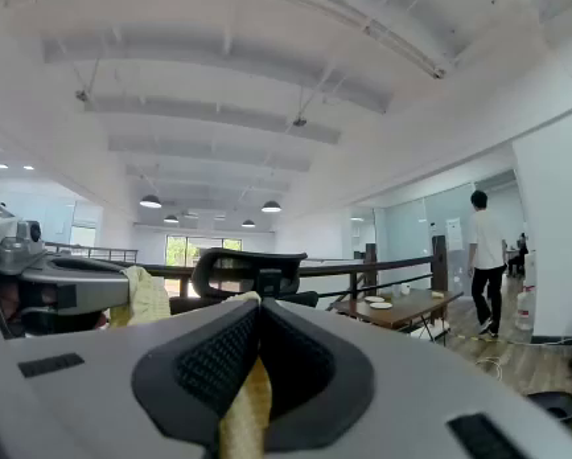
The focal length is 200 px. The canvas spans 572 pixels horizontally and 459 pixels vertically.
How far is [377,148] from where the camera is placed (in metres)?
3.56

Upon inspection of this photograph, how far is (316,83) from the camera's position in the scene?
262.6 cm

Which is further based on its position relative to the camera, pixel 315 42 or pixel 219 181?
pixel 219 181

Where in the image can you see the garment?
[243,430]

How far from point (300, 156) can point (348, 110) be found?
2163mm

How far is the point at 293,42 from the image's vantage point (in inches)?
76.55

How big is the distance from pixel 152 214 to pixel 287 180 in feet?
17.24

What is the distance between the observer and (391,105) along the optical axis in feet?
9.92

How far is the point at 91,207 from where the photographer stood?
4402mm

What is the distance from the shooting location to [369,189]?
3.87m

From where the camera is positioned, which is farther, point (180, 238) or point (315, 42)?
point (180, 238)

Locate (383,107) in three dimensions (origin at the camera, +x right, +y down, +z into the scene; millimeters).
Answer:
(1881, -2193, 3141)

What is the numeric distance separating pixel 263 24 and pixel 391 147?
9.408 ft

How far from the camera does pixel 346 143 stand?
4.35 metres

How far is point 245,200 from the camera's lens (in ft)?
23.55

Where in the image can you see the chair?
(246, 271)

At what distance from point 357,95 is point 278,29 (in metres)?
1.76

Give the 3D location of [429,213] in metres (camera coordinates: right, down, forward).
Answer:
(3.572, -0.303, 4.440)

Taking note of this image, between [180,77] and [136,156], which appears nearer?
[180,77]
